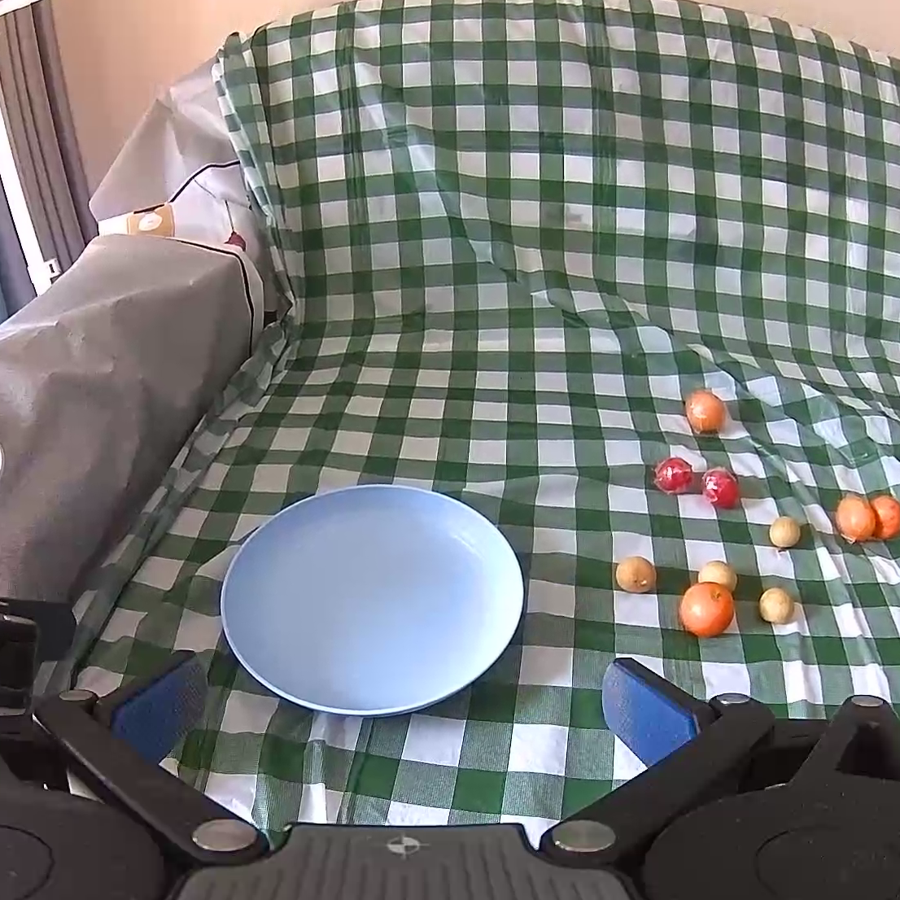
If this photo were rotated a quarter turn clockwise, which part would the small tan fruit @ 635,574 end up in, top or bottom? bottom
If your backpack had only a little room left, which would be harder to squeeze in: the orange fruit @ 706,608 or the blue plate @ 368,600? the blue plate
Is the statement that the orange fruit @ 706,608 outsizes the blue plate @ 368,600 in real life untrue? yes
To slide the orange fruit @ 706,608 away from the centre of the photo, which side of it should I push, left or right? left
